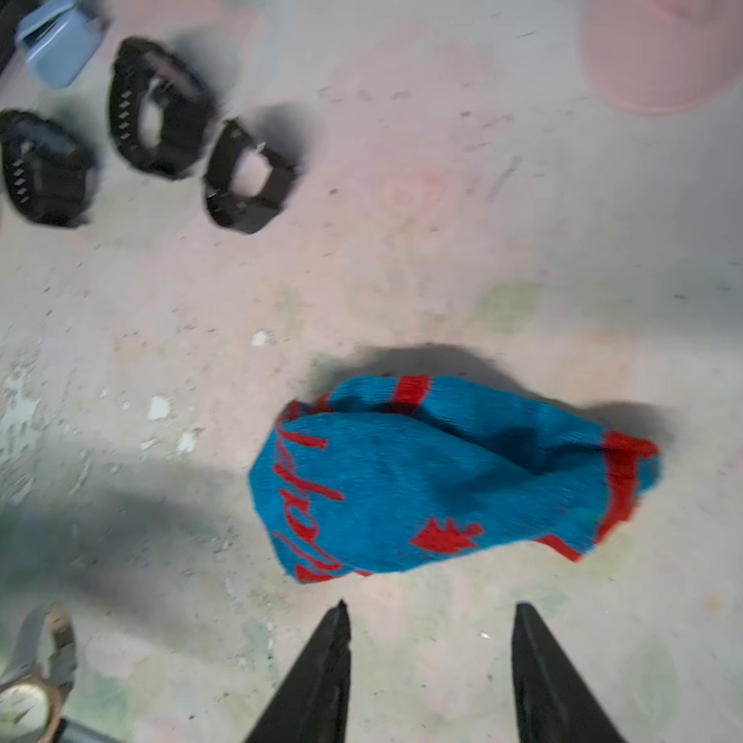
Input: How far is the chunky black watch at (152,73) beyond where the jaws currently end, along the gripper axis in metres? Number only.
Output: 0.261
Input: The chunky black watch at (152,73) is the target. How far do I shift sideways and vertically to align in metres?
Output: left: 0.177 and up: 0.136
